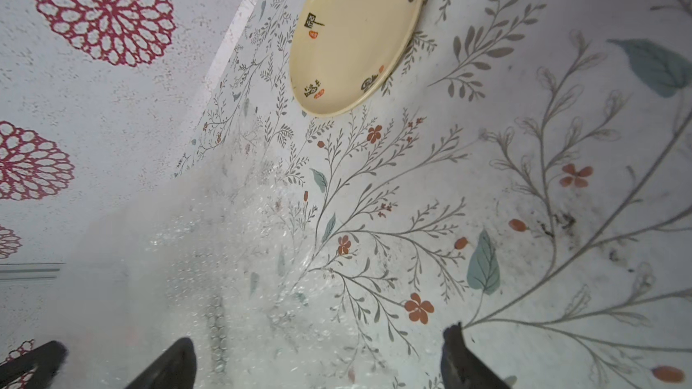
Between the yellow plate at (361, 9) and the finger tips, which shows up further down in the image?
In the image, the finger tips appear further down.
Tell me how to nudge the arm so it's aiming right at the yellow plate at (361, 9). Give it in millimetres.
37 millimeters right and 122 millimeters up to line up with the yellow plate at (361, 9).
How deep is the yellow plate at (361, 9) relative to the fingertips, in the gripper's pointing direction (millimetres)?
About 239 millimeters along the axis.
